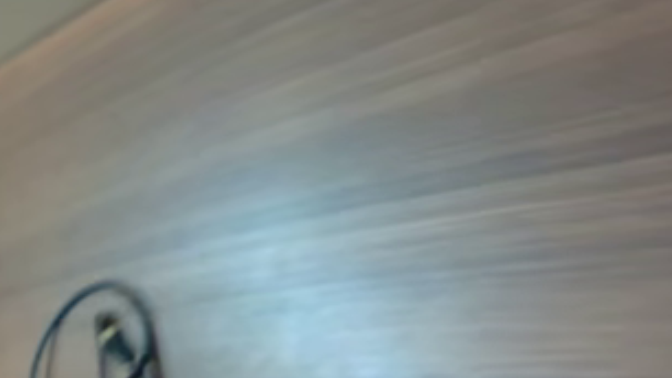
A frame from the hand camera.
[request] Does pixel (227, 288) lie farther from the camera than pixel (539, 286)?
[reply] Yes.
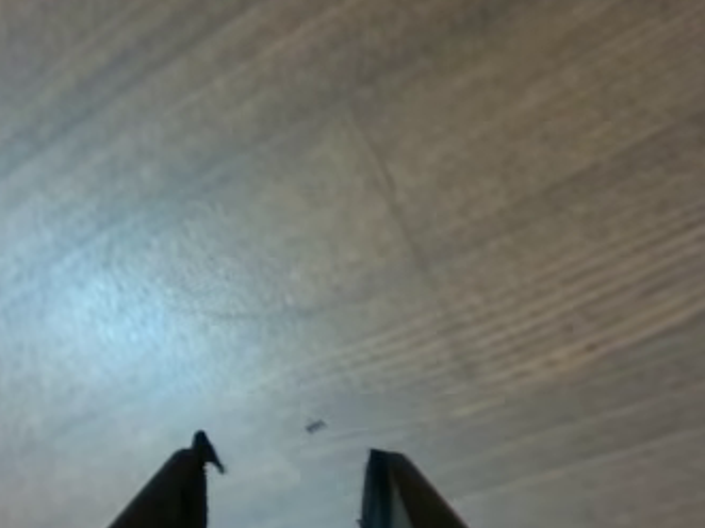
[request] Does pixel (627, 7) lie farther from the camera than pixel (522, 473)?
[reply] No.
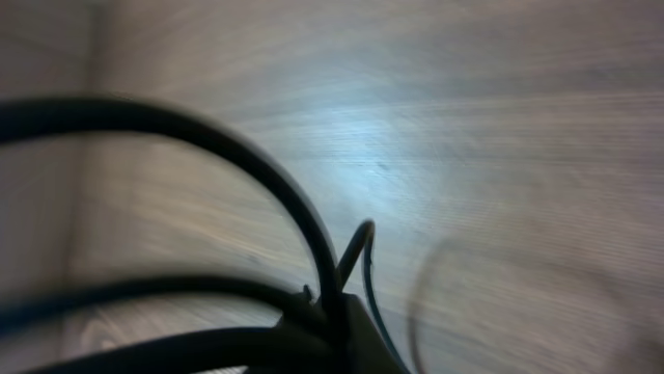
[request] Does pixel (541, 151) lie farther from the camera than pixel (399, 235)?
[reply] No.
